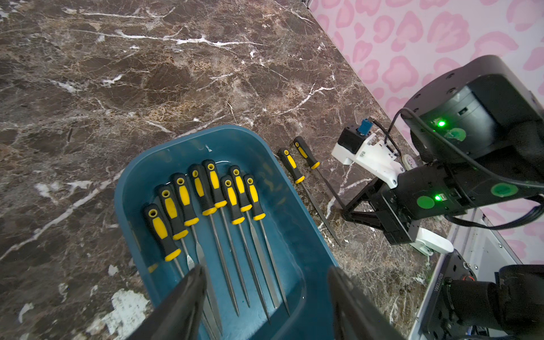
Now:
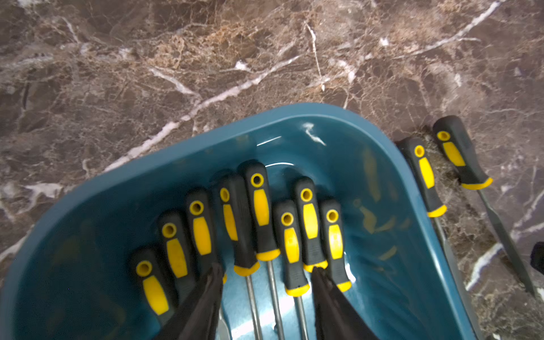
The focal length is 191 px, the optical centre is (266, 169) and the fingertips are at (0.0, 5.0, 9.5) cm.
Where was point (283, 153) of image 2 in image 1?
[223, 156]
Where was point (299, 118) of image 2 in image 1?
[226, 130]
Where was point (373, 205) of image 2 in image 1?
[270, 177]
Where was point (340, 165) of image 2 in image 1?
[250, 158]
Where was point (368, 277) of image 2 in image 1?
[275, 213]
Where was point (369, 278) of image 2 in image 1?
[276, 214]
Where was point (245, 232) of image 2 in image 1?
[207, 192]
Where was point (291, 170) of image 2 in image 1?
[228, 164]
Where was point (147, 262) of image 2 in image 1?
[154, 209]
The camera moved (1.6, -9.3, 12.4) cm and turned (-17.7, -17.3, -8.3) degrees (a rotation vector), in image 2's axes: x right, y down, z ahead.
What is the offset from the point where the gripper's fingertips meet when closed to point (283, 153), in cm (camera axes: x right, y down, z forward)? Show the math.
In image 1: (223, 156)
Lens distortion: small
With the camera's turn undone = (223, 156) rotated by (17.7, 17.3, 8.3) degrees = (288, 92)
Parallax in y = 92 − 153 = -61 px
Pixels from centre = 92 − 169 = -77 px
Depth = (focal length × move down − pixels from centre × move ahead) / parallax = (191 × (-9.3) − (-77) × 12.4) / (-61) = (-1776.3 − (-954.8)) / (-61) = -821.5 / (-61) = 13.5 cm
Right of the camera = (x − centre x) × depth / focal length = (283 − 266) × 13.5 / 191 = 1.2 cm
Down from the camera = (y − centre y) × depth / focal length = (153 − 169) × 13.5 / 191 = -1.1 cm
Offset = (right, down, depth) − fingertips = (1.2, -1.1, 13.5) − (0.0, 5.0, 9.5) = (1.2, -6.1, 4.0) cm
Would the fingertips close on that exact spot? no
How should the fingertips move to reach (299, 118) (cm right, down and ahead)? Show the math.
In image 1: (226, 130)
Lens distortion: small, but non-square pixels can throw off triangulation
Depth ≈ 8.1 cm
Right of the camera ≈ 1.4 cm
Down from the camera ≈ -2.0 cm
Offset = (right, down, depth) − fingertips = (1.4, -2.0, 8.1) − (0.0, 5.0, 9.5) = (1.4, -7.0, -1.4) cm
Would the fingertips close on that exact spot? no
